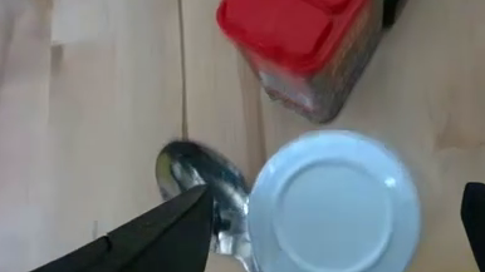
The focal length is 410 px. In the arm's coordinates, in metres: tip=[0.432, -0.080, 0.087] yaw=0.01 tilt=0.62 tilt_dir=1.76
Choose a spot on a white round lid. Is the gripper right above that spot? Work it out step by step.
White round lid: at (333, 217)
Where the gripper would land: (340, 199)
Gap right in the image ≈ -0.001 m
Gap up in the image ≈ -0.005 m
Image right, in the arm's axes = (cos(yaw), sin(yaw)) = (cos(0.01), sin(0.01)) = (1.000, 0.010)
Image up, in the arm's axes = (-sin(yaw), cos(yaw)) = (-0.010, 1.000)
Move = gap right × image right + gap up × image up = -0.001 × (1.000, 0.010) + (-0.005) × (-0.010, 1.000) = (-0.001, -0.005) m
Target = tip + move = (0.432, -0.080) + (-0.001, -0.005) = (0.431, -0.085) m
Length of the move = √((-0.001)² + (-0.005)²) = 0.005 m
Lined up (within 0.02 m)? 0.005 < 0.02, so yes
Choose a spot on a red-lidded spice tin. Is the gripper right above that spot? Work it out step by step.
Red-lidded spice tin: at (313, 6)
Where the gripper would land: (340, 199)
Gap right in the image ≈ -0.008 m
Gap up in the image ≈ 0.071 m
Image right, in the arm's axes = (cos(yaw), sin(yaw)) = (cos(0.01), sin(0.01)) = (1.000, 0.010)
Image up, in the arm's axes = (-sin(yaw), cos(yaw)) = (-0.010, 1.000)
Move = gap right × image right + gap up × image up = -0.008 × (1.000, 0.010) + 0.071 × (-0.010, 1.000) = (-0.009, 0.071) m
Target = tip + move = (0.432, -0.080) + (-0.009, 0.071) = (0.423, -0.009) m
Length of the move = √((-0.009)² + 0.071²) = 0.072 m
Lined up (within 0.02 m)? 0.072 ≥ 0.02, so no
